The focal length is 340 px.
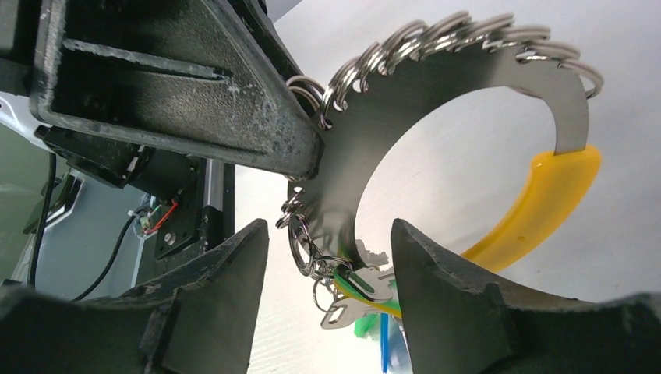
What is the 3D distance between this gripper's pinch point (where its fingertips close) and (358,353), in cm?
11.3

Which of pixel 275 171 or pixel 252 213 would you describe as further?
pixel 252 213

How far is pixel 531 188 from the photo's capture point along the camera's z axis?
101 millimetres

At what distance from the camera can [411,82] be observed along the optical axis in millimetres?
83

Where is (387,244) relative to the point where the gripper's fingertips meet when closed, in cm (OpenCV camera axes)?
(4.1, 2.3, 9.0)

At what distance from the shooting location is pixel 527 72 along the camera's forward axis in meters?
0.079

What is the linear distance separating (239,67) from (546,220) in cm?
10.3

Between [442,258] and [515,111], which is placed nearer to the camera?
[442,258]

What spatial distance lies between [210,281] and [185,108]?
0.049 meters

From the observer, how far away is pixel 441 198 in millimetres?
233

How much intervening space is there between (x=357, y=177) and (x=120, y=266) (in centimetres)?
44.8

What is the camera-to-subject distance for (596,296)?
16.3cm

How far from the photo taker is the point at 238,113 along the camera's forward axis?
0.089 metres

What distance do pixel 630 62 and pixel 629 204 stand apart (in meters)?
0.096

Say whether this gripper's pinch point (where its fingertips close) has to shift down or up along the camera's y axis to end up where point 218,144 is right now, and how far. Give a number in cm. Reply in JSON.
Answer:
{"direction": "up", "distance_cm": 2.9}

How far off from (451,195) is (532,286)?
7.4 centimetres

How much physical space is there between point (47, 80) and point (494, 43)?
0.117 meters

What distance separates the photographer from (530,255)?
18.7 cm

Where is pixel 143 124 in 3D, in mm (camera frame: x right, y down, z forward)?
(-57, -19, 100)

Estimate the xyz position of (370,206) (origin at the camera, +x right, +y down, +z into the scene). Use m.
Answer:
(0.029, 0.015, 0.263)

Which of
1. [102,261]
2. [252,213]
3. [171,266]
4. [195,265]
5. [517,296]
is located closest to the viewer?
[517,296]

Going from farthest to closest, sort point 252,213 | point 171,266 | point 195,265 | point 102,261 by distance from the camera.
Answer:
point 102,261 → point 171,266 → point 252,213 → point 195,265

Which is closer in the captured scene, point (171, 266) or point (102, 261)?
point (171, 266)

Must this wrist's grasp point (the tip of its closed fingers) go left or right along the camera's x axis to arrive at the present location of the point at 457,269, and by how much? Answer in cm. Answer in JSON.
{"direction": "right", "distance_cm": 3.5}

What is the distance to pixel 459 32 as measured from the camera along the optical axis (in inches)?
2.94

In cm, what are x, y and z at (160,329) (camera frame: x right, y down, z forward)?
(-2.8, 2.3, 5.4)

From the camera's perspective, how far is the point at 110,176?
343 mm
